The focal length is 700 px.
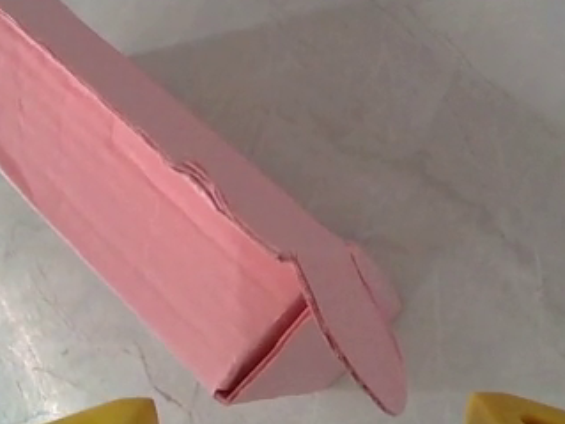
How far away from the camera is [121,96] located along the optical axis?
0.135m

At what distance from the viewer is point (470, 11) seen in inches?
10.16

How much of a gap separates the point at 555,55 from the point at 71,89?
0.171 m

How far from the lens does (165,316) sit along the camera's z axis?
0.154 metres

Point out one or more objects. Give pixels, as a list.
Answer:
- lid [68, 32]

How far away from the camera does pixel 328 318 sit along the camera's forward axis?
116mm

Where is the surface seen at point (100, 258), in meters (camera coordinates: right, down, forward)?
(-0.042, 0.010, 0.161)

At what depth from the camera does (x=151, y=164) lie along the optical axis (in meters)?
0.162

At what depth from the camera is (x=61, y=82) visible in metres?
0.174

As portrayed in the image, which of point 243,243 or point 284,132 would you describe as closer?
point 243,243

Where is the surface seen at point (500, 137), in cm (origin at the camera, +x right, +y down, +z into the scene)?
(7.8, -2.7, 24.6)

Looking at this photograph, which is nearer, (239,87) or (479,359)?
(479,359)

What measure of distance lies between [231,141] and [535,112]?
0.114 metres

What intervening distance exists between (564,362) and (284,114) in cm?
13.2

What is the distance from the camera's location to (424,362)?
0.237 m

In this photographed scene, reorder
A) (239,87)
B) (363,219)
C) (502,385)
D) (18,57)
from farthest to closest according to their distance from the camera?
(239,87), (363,219), (502,385), (18,57)

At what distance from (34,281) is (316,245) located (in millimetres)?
177

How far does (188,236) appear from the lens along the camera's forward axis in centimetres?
15.6
